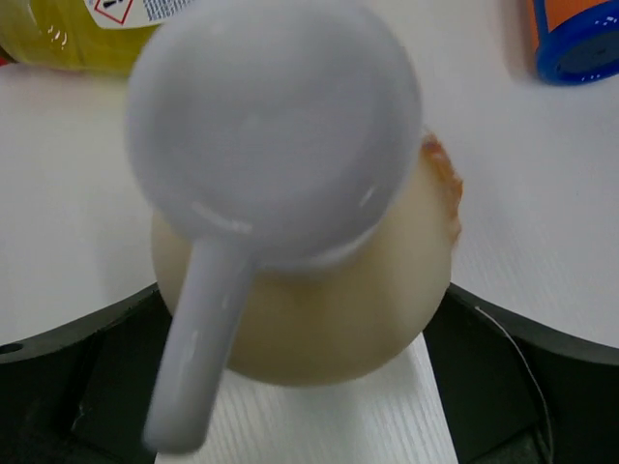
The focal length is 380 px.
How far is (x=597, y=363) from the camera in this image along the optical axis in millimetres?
63

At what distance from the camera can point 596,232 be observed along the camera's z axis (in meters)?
0.200

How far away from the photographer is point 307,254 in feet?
0.190

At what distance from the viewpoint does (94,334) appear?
0.280 feet

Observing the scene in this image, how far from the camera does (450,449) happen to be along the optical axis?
0.181 metres

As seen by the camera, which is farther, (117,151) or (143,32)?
(117,151)

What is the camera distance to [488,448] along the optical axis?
0.093 metres

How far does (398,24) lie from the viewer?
230 mm

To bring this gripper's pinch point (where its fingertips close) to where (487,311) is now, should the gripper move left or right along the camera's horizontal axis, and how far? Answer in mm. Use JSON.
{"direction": "right", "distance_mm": 50}

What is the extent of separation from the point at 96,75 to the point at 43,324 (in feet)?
0.487

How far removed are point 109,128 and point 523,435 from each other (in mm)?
242

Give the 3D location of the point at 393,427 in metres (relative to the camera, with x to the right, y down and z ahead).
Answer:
(0.040, 0.094, 0.184)

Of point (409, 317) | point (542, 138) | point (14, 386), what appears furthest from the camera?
point (542, 138)

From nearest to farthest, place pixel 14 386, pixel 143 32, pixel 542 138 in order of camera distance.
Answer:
pixel 14 386 < pixel 143 32 < pixel 542 138

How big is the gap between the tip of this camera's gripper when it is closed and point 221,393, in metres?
0.084

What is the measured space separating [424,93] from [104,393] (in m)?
0.213

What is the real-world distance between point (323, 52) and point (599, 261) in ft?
0.699

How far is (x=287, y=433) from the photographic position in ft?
0.605

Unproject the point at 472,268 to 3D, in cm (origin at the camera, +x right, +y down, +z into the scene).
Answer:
(8.5, 1.7, 19.8)

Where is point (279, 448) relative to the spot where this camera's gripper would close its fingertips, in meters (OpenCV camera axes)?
(-0.014, 0.085, 0.034)

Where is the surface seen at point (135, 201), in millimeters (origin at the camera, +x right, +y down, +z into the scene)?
(-99, -19, 211)

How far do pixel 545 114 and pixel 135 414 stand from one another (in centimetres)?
24.6

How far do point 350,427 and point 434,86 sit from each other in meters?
0.193

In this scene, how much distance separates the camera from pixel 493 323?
0.094 metres

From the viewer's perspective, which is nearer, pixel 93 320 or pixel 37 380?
pixel 37 380

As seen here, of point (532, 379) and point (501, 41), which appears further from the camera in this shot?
point (501, 41)

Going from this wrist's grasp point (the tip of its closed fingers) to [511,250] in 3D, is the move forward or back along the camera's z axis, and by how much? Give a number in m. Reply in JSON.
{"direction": "forward", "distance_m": 0.050}
